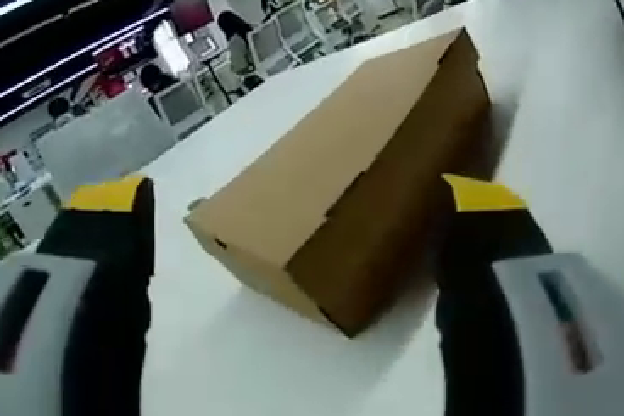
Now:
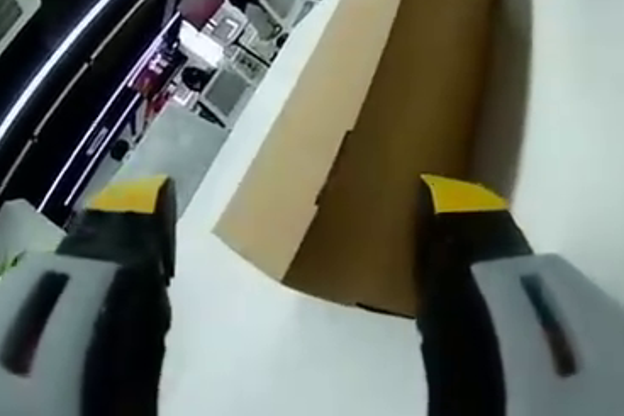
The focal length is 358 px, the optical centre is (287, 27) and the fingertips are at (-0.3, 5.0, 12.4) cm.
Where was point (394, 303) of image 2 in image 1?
[343, 315]
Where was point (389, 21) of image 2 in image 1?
[401, 114]
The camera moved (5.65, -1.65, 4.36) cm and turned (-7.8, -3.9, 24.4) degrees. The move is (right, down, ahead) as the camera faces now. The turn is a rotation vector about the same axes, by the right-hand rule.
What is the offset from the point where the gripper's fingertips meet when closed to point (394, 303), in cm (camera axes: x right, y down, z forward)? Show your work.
In image 1: (343, 315)
Lens distortion: large, but it has little effect on this depth
Corrected for the turn = (343, 315) rotated by (7.8, 3.9, -24.4) degrees = (459, 200)
Shift in y = 200 − 303 = -103 px
Pixels from centre = 200 − 27 = 173 px
Depth = (focal length × move down − pixels from centre × move ahead) / shift = (358 × (-1.65) − 173 × 4.36) / (-103) = (-590.7 − 754.28) / (-103) = -1344.98 / (-103) = 13.1 cm
Right of the camera ≈ 5.2 cm
Down from the camera ≈ 13.5 cm
Offset = (right, down, depth) − fingertips = (5.2, 13.5, 13.1) − (-0.3, 5.0, 12.4) = (5.5, 8.5, 0.7) cm
Between the fingers? no
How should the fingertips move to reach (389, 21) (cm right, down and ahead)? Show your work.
In image 1: (401, 114)
Lens distortion: too large to triangulate
Estimated depth ≈ 21.4 cm
Right of the camera ≈ 6.3 cm
Down from the camera ≈ -0.4 cm
Offset = (right, down, depth) − fingertips = (6.3, -0.4, 21.4) − (-0.3, 5.0, 12.4) = (6.6, -5.4, 9.0) cm
Between the fingers? no
